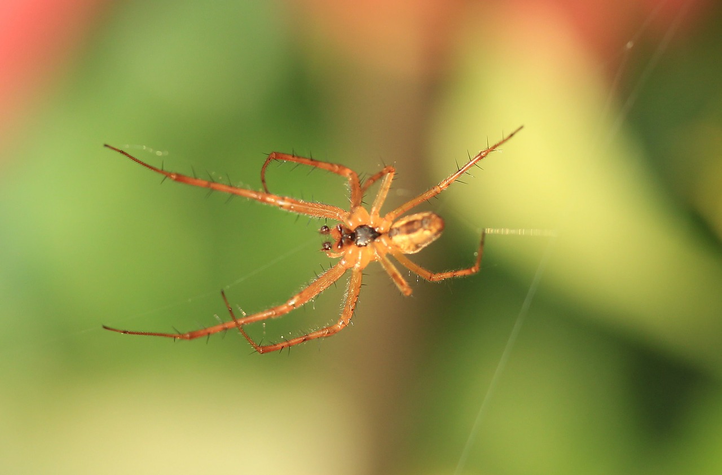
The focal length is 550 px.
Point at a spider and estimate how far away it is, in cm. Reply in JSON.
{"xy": [343, 245], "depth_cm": 3.2}
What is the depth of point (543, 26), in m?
0.036
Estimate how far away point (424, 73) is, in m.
0.040
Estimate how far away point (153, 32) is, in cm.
3.5
